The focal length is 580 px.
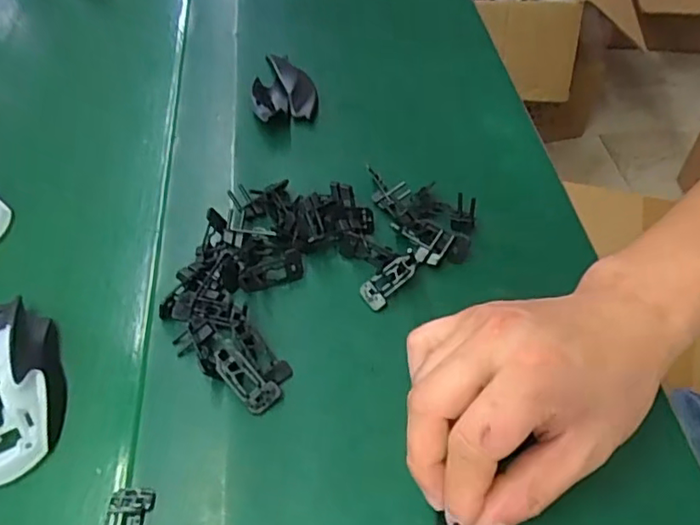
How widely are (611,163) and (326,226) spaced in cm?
124.3

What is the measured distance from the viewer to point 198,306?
35.2cm

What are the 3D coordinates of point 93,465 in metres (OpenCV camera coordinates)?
(-0.140, 0.111, 0.320)

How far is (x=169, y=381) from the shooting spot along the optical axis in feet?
1.126

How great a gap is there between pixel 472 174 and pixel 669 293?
181mm

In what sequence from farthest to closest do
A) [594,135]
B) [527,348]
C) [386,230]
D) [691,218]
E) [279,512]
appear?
[594,135]
[386,230]
[691,218]
[279,512]
[527,348]

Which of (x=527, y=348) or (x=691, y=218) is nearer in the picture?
(x=527, y=348)

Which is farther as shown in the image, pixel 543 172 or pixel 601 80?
pixel 601 80

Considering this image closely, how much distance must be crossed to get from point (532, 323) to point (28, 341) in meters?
0.282

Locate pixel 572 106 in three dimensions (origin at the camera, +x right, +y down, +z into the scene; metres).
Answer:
(0.534, -0.373, 1.399)

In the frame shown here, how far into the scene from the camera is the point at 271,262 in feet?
1.242

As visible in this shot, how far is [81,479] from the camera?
31.6cm

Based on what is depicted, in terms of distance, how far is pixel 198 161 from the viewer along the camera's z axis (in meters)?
0.458

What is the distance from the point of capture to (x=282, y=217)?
409mm

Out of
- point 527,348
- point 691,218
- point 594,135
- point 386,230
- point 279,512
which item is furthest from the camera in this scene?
point 594,135

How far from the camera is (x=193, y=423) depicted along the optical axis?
32.6 centimetres

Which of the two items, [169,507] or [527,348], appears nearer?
[527,348]

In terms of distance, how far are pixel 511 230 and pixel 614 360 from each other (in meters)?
0.159

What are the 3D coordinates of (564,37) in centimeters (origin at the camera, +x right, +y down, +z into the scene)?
(42.4, -44.5, 115.6)

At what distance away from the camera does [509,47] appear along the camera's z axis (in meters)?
1.172

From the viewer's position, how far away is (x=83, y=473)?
31.7 centimetres

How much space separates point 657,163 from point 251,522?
1.464 metres

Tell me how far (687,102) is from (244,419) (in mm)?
1657
